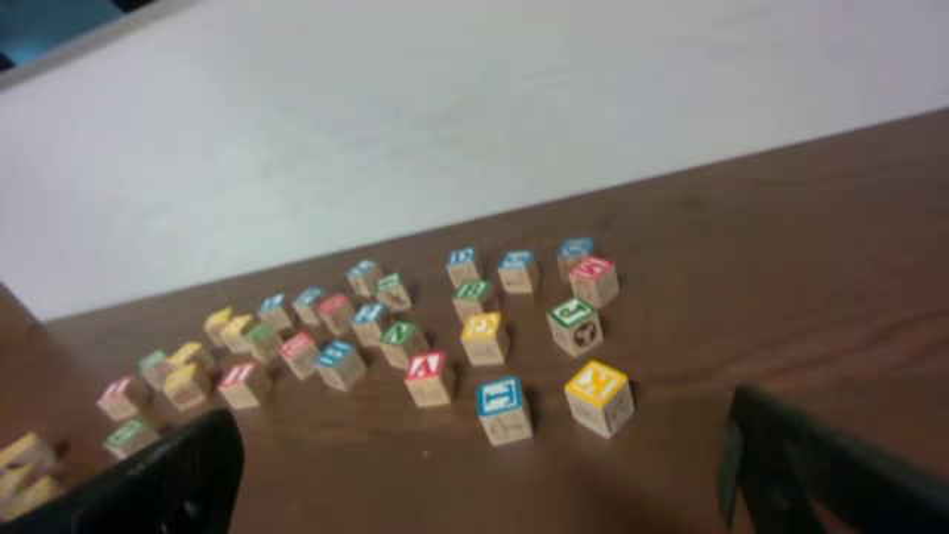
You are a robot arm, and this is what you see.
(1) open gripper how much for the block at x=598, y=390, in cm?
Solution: 4.1 cm
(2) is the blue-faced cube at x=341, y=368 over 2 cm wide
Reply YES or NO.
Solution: YES
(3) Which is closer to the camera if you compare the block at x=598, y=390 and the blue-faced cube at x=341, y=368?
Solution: the block
